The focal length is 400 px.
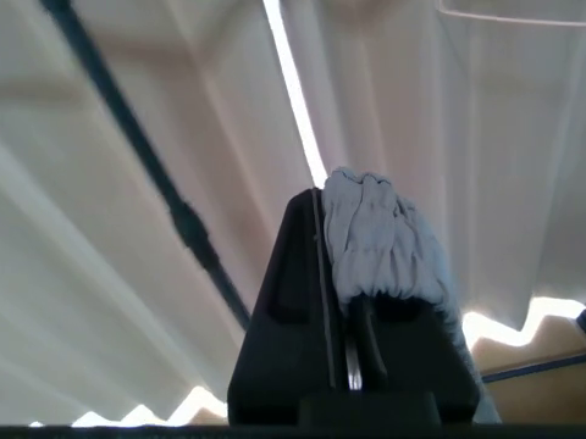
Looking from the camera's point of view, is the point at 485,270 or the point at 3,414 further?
the point at 3,414

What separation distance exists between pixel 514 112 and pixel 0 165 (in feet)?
2.667

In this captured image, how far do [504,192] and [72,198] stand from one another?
77.2 cm

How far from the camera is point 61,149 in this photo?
585mm

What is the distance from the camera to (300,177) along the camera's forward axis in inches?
27.10

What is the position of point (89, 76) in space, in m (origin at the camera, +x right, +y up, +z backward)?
(-0.201, 0.142, -0.394)

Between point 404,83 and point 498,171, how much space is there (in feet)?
0.919

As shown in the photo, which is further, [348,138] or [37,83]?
[348,138]

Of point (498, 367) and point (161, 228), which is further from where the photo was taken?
point (498, 367)

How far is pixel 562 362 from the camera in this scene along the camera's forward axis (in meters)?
0.990

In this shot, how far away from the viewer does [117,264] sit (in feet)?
2.472

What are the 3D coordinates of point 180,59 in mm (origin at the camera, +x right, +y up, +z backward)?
(-151, 215, -534)

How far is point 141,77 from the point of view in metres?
0.520

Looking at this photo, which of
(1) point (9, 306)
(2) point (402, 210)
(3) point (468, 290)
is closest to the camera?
(2) point (402, 210)

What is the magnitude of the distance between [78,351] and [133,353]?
122 mm

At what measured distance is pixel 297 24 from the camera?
505 millimetres

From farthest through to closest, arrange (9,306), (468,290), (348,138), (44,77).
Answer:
(468,290)
(9,306)
(348,138)
(44,77)

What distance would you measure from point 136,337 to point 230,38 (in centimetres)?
73.9

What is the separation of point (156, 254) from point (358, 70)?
1.612 ft

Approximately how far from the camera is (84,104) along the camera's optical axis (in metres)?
0.552

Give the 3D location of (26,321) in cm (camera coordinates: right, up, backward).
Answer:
(-56.8, -21.8, -85.0)

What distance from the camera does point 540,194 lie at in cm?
75.9

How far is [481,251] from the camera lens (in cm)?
88.8
